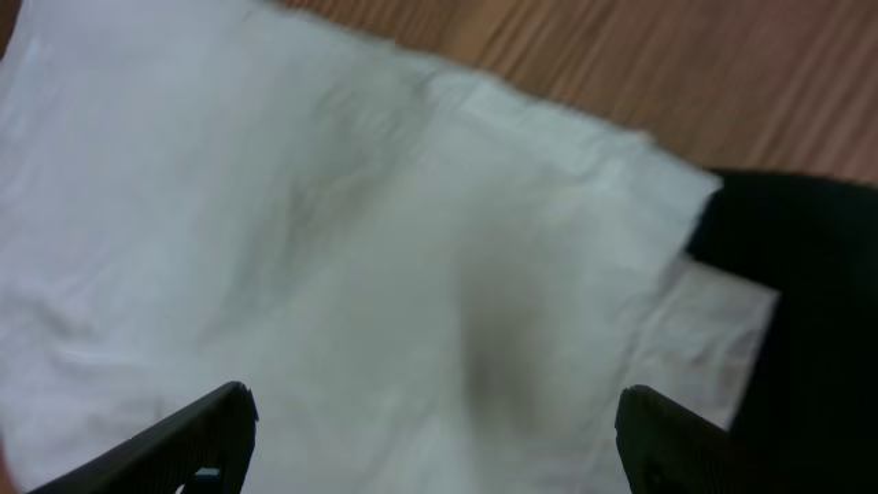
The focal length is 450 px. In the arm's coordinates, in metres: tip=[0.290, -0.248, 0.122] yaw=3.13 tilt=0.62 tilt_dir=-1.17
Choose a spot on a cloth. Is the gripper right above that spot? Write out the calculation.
Cloth: pixel (312, 221)
Where the gripper would land: (502, 356)
Gap right in the picture ≈ -0.095 m
Gap up in the picture ≈ 0.064 m
Picture right, in the arm's axes = (cos(yaw), sin(yaw)) = (cos(3.13), sin(3.13)) = (-1.000, 0.012)
Picture up, in the arm's axes = (-sin(yaw), cos(yaw)) = (-0.012, -1.000)
Move = gap right * picture right + gap up * picture up = -0.095 * (-1.000, 0.012) + 0.064 * (-0.012, -1.000) = (0.094, -0.065) m
New position = tip + move = (0.290, -0.248) + (0.094, -0.065) = (0.384, -0.313) m
Length of the move = sqrt(0.094^2 + (-0.065)^2) = 0.114 m
Lined up (within 0.02 m)? 0.114 >= 0.02, so no
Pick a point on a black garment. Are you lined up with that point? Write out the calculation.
Black garment: pixel (788, 228)
Where the gripper would land: (502, 356)
Gap right in the picture ≈ 0.118 m
Gap up in the picture ≈ 0.054 m
Picture right, in the arm's axes = (cos(yaw), sin(yaw)) = (cos(3.13), sin(3.13)) = (-1.000, 0.012)
Picture up, in the arm's axes = (-sin(yaw), cos(yaw)) = (-0.012, -1.000)
Move = gap right * picture right + gap up * picture up = 0.118 * (-1.000, 0.012) + 0.054 * (-0.012, -1.000) = (-0.119, -0.053) m
New position = tip + move = (0.290, -0.248) + (-0.119, -0.053) = (0.171, -0.301) m
Length of the move = sqrt((-0.119)^2 + (-0.053)^2) = 0.130 m
Lined up (within 0.02 m)? 0.130 >= 0.02, so no
